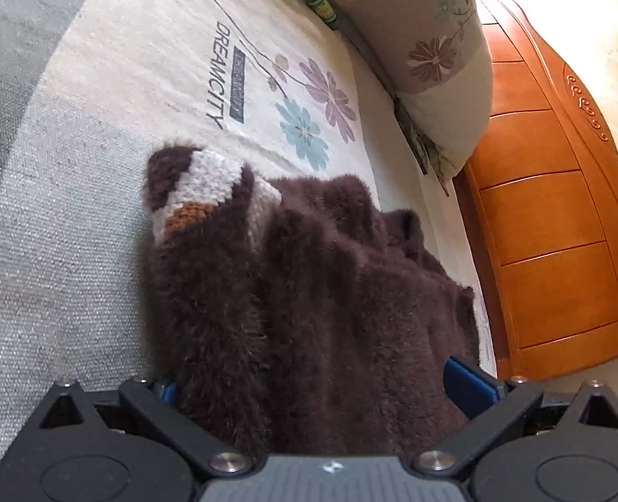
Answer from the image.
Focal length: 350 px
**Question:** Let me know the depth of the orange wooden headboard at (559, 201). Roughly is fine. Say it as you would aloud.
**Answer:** one hundred one centimetres

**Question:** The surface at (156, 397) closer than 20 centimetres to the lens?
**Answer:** yes

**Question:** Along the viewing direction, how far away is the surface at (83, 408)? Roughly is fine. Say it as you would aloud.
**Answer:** eight centimetres

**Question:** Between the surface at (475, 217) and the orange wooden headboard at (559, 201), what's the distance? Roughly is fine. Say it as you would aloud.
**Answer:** thirty-three centimetres

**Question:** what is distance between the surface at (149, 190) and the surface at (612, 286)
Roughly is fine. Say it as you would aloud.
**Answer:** one hundred thirty-three centimetres

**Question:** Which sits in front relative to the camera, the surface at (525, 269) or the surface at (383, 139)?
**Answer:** the surface at (383, 139)

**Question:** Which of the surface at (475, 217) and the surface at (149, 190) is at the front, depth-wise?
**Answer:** the surface at (149, 190)

